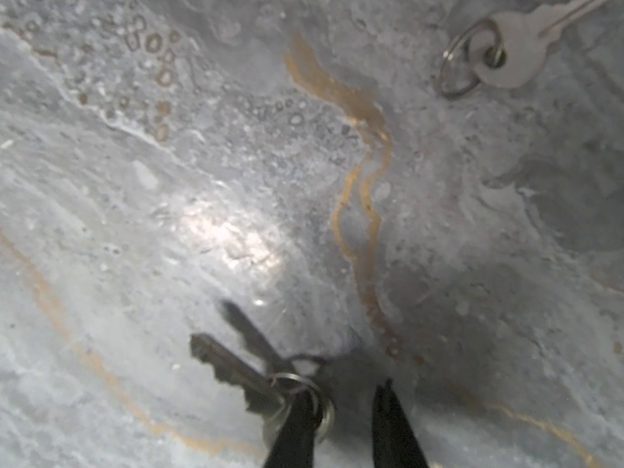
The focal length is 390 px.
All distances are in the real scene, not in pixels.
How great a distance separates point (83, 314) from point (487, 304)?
10.3cm

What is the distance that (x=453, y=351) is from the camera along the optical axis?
0.096 metres

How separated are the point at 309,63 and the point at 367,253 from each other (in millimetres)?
43

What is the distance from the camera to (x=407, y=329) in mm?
96

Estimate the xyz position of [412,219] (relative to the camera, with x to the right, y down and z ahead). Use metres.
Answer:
(0.023, -0.004, 0.089)

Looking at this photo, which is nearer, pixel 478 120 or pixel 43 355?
pixel 478 120

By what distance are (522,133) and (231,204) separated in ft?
0.225

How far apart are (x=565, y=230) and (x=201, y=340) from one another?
92mm

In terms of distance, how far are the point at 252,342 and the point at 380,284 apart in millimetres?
36

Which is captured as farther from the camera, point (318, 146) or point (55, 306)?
point (55, 306)

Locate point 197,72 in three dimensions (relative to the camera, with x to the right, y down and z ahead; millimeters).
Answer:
(-26, -35, 88)

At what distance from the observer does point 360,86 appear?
0.272 feet

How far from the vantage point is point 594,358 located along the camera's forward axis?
0.090 meters

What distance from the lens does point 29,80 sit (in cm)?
9.5

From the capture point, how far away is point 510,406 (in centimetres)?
9.7

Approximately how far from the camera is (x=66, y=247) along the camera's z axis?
10.5 cm

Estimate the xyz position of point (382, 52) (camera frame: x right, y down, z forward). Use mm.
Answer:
(15, -37, 80)

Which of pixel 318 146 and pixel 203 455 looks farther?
pixel 203 455

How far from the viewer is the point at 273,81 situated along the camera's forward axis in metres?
0.086

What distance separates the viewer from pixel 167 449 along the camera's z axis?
117mm

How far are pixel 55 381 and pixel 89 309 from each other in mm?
24
